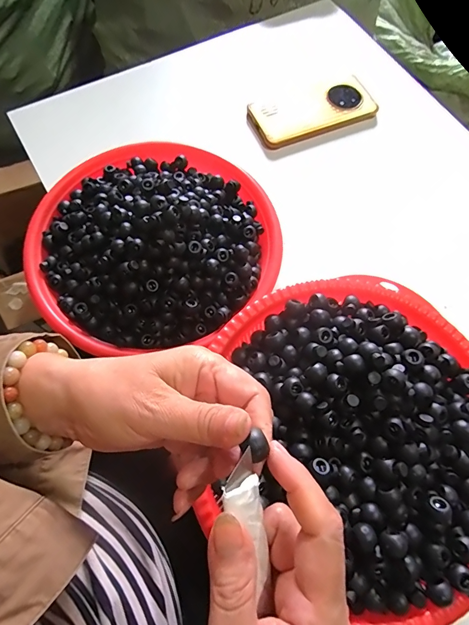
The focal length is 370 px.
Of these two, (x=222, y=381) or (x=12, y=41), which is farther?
(x=12, y=41)

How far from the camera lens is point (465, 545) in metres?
0.231

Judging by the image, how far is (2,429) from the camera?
8.10 inches

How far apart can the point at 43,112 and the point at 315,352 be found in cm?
48.2

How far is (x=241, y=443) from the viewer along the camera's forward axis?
0.557 feet

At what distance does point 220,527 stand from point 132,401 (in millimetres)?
71

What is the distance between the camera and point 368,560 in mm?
228

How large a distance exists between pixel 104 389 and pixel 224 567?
9.8 cm

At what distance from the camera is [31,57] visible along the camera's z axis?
79.5 cm

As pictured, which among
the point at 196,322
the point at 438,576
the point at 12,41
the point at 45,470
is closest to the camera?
the point at 438,576

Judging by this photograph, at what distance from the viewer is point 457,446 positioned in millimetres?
256

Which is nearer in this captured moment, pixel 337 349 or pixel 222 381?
pixel 222 381

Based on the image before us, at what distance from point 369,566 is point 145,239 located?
11.67 inches

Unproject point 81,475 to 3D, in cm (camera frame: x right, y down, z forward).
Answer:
(-12.2, 13.0, 29.3)

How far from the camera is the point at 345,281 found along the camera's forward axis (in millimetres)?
302

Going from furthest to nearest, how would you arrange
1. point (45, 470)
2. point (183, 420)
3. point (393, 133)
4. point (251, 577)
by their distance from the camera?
1. point (393, 133)
2. point (45, 470)
3. point (183, 420)
4. point (251, 577)

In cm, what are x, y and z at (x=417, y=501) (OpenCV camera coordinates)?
(12.0, 12.4, 24.1)

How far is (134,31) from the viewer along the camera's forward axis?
0.623m

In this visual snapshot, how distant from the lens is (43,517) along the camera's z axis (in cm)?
18.1

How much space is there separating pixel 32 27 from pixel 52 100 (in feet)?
1.483

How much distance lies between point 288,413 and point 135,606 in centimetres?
17.8

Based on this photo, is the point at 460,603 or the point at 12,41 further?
the point at 12,41

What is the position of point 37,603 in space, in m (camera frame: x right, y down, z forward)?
(-0.085, 0.125, 0.158)
